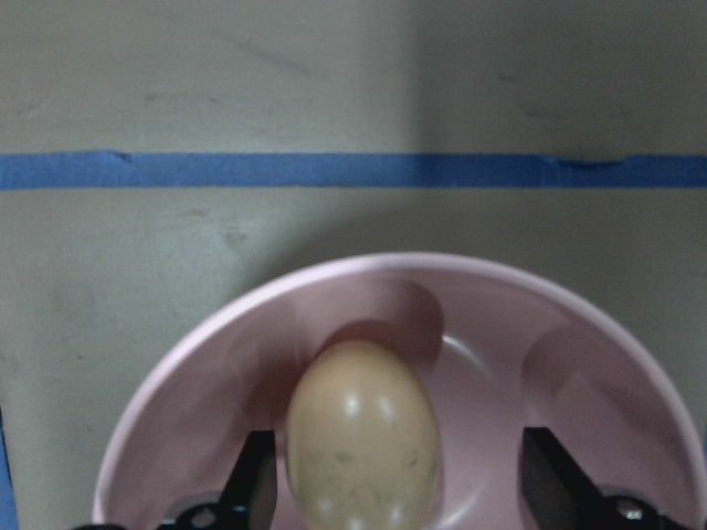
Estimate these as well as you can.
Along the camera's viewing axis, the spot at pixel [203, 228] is 153 millimetres out.
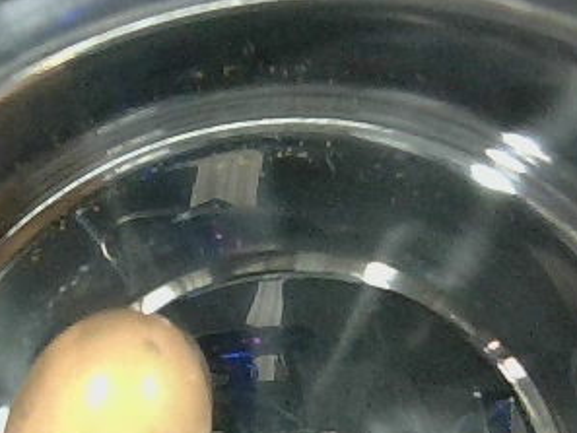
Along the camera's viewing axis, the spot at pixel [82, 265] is 201 millimetres out.
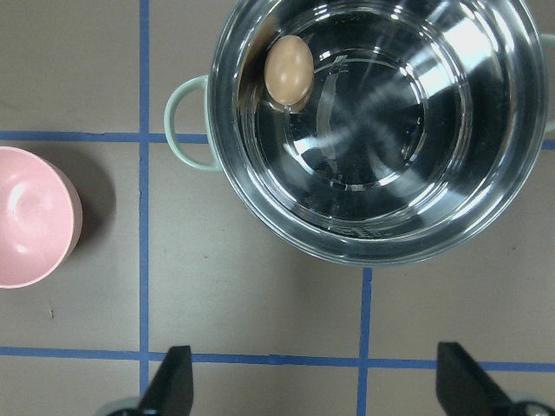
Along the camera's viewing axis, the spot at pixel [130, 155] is 423 millimetres out.
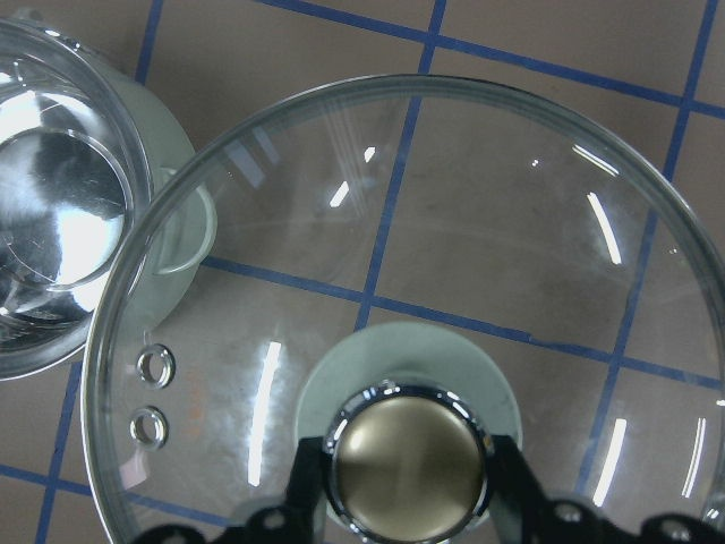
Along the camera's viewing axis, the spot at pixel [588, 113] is 466 millimetres out.
